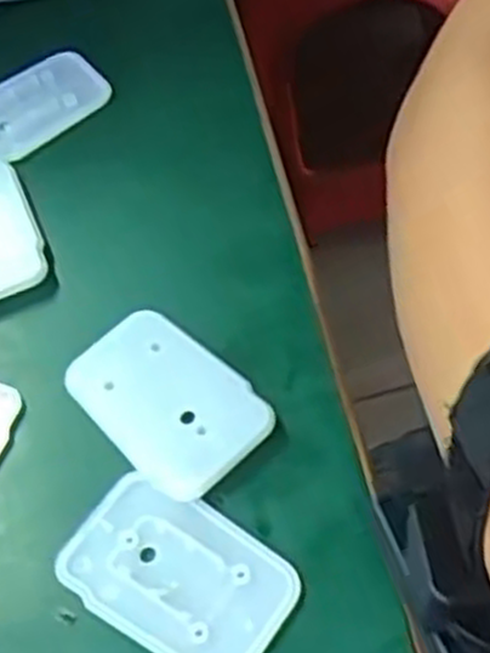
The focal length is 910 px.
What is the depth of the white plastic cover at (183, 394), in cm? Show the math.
Edges: (107, 331), (230, 471)
Real size ≈ 6.2 cm
Size in pixels = sqrt((230 - 107)^2 + (471 - 331)^2) = 186 px
Distance from the camera = focal length * real size / size in pixels = 910 * 6.2 / 186 = 30.3 cm
